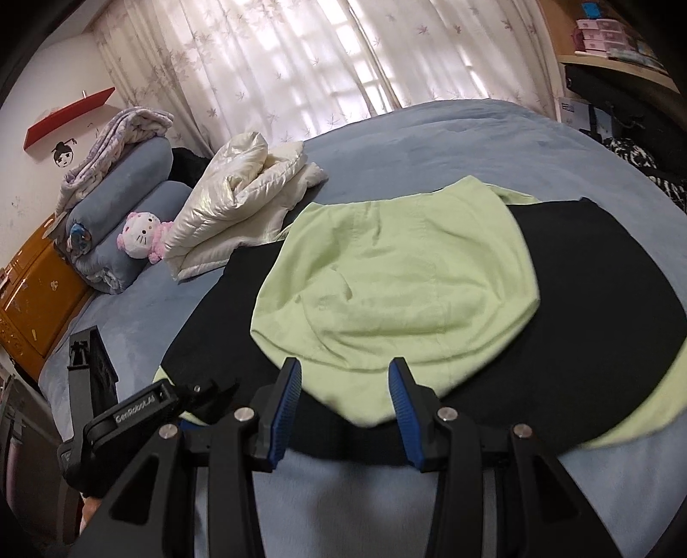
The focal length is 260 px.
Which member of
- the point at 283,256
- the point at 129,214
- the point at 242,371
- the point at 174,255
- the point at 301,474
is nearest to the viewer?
the point at 301,474

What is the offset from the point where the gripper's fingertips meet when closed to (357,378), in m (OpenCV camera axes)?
(0.007, 0.016, 0.033)

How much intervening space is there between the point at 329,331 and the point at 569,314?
18.9 cm

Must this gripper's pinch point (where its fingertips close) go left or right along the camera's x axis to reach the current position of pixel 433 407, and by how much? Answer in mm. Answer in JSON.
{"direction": "right", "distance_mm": 29}

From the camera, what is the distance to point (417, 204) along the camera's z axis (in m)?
0.294

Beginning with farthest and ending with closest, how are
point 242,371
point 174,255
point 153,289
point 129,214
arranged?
point 129,214
point 153,289
point 174,255
point 242,371

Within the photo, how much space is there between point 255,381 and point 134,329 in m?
0.429

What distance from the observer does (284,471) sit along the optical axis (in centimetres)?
14.8

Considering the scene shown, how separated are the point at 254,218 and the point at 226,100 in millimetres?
1195

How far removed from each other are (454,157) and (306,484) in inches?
21.21

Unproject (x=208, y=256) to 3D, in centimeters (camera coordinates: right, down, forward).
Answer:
(-24.9, -7.0, 42.7)

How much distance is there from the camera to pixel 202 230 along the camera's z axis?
0.388 m

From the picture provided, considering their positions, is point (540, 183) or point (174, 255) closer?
point (540, 183)

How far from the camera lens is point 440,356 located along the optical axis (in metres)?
0.158

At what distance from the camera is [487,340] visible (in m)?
0.162

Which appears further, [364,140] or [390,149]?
[364,140]

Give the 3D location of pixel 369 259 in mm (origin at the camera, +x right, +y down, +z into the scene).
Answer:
(26, -39, 276)

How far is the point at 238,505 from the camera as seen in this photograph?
0.134ft

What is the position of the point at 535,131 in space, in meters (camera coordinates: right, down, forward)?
(0.473, -0.408, 0.426)

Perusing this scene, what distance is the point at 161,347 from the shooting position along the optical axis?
0.322 m

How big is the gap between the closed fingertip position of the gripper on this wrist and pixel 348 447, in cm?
6.4

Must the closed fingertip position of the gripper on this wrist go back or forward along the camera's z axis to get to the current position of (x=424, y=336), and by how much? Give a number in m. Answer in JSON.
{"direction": "forward", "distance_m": 0.043}

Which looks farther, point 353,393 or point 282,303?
point 282,303

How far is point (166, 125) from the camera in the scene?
775mm

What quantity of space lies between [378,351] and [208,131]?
157.0 cm

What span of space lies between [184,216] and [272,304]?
0.942ft

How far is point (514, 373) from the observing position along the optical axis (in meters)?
0.143
